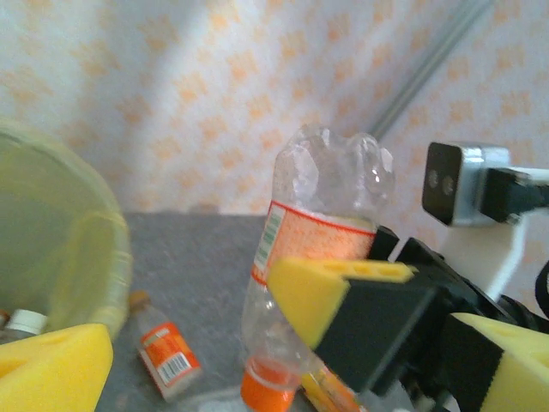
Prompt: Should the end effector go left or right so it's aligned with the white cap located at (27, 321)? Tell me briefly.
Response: The white cap located at (27, 321)? left.

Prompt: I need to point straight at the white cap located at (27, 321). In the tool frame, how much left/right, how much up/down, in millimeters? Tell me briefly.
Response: Shift 259mm left and 189mm down.

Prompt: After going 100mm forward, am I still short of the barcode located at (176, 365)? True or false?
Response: true

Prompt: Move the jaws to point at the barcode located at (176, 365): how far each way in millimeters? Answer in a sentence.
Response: Move 127mm left and 302mm down to align with the barcode located at (176, 365).

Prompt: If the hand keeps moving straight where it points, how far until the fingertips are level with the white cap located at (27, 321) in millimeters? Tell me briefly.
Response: 190mm ahead.

